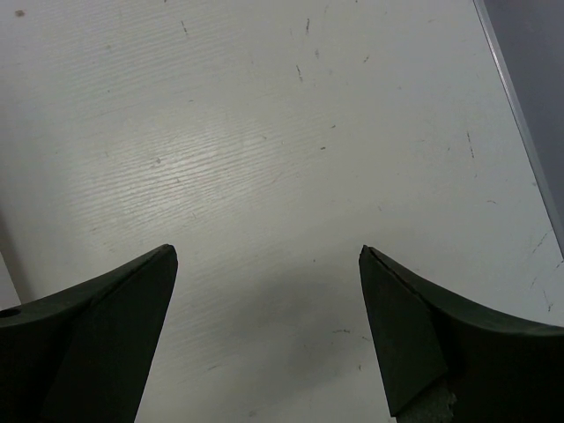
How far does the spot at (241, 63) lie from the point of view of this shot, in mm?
approximately 295 millimetres
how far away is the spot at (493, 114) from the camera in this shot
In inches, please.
approximately 12.8 inches
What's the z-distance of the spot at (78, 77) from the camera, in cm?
approximately 27.7 centimetres
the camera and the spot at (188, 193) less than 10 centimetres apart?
nope
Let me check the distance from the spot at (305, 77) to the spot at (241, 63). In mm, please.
approximately 56 millimetres
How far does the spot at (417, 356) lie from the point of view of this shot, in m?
approximately 0.089 metres
